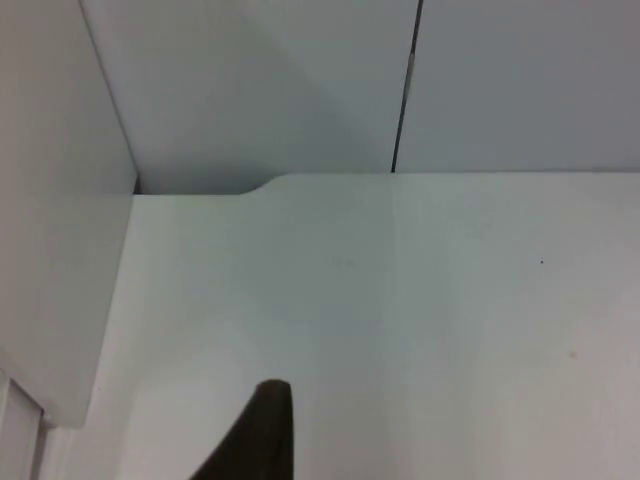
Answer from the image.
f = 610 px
> Which one's nearer, the spot at pixel 408,463 or the spot at pixel 137,285?
The spot at pixel 408,463
> is the spot at pixel 166,41 further away than 700 mm from cam
Nope
> How far apart, point to point, are the spot at pixel 166,41 and the spot at pixel 226,319?
230 mm
> Please give distance of the spot at pixel 198,101 from the spot at pixel 69,230.
171 mm
> 300 mm — is the spot at pixel 69,230 closer than that to the camera?
Nope
